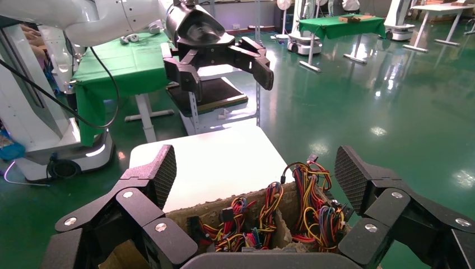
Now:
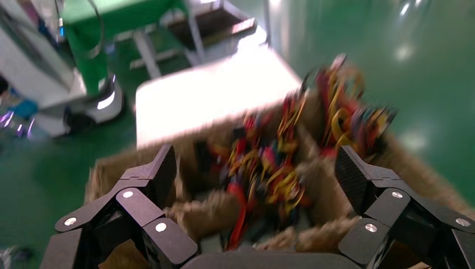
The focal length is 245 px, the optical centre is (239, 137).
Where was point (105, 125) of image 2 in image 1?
[89, 174]
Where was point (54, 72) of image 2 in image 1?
[50, 119]
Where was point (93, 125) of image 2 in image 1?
[77, 173]
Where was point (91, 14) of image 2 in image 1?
[103, 77]
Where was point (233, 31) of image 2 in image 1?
[226, 102]
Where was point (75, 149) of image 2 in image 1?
[52, 196]
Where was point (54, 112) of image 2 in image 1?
[40, 157]
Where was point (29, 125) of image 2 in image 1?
[7, 167]
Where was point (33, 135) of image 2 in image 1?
[10, 178]
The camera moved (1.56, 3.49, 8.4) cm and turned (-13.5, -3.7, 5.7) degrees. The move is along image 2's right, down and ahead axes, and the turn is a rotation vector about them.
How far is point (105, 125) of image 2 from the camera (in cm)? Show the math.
Match in image 1: (89, 174)
Lens distortion: small
With the camera's turn undone = (89, 174) rotated by (13.5, 3.7, -5.7) degrees = (113, 129)
Parallax in x = 113 - 105 = 8 px, too small to triangulate
Estimated depth ≈ 188.9 cm
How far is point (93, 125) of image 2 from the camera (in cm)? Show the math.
Match in image 1: (77, 173)
Lens distortion: small
With the camera's turn undone = (77, 173) rotated by (13.5, 3.7, -5.7) degrees = (102, 129)
Parallax in x = 102 - 93 = 9 px, too small to triangulate
Estimated depth ≈ 189.9 cm
